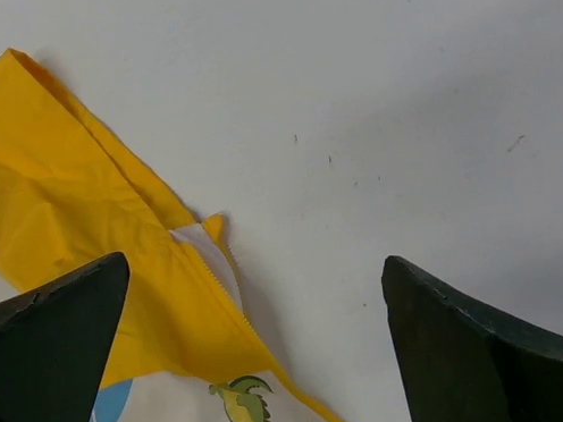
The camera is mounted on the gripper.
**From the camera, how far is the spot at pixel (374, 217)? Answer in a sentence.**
In camera coordinates, the spot at pixel (374, 217) has a depth of 36.2 cm.

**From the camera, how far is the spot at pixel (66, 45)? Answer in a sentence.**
In camera coordinates, the spot at pixel (66, 45) has a depth of 42.4 cm.

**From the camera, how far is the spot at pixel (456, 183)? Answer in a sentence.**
In camera coordinates, the spot at pixel (456, 183) has a depth of 35.7 cm.

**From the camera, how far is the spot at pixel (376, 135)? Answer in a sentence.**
In camera coordinates, the spot at pixel (376, 135) has a depth of 37.0 cm.

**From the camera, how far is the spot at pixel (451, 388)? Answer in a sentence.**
In camera coordinates, the spot at pixel (451, 388) has a depth of 9.5 cm.

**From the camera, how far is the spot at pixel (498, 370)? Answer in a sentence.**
In camera coordinates, the spot at pixel (498, 370) has a depth of 7.5 cm.

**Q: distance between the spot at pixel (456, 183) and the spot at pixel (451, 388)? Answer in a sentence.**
The straight-line distance between the spot at pixel (456, 183) and the spot at pixel (451, 388) is 28.8 cm.

